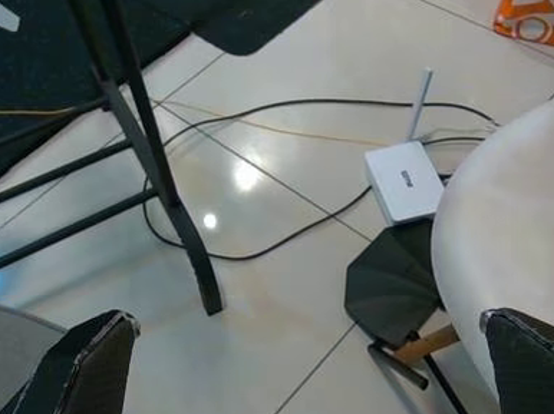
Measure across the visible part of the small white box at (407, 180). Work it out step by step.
Real span ≈ 10.4 cm
Opposite edges: (375, 191), (435, 171)
Span in pixels = √((435 − 375)² + (191 − 171)²) = 63 px
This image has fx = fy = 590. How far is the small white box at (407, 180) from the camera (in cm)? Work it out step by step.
Distance = focal length × real span / span in pixels = 590 × 10.4 / 63 = 97.4 cm
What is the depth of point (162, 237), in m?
0.961
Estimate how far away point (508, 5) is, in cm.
114.1
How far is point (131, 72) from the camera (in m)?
0.869
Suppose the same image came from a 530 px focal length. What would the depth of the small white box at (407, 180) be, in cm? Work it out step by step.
Distance = focal length × real span / span in pixels = 530 × 10.4 / 63 = 87.5 cm
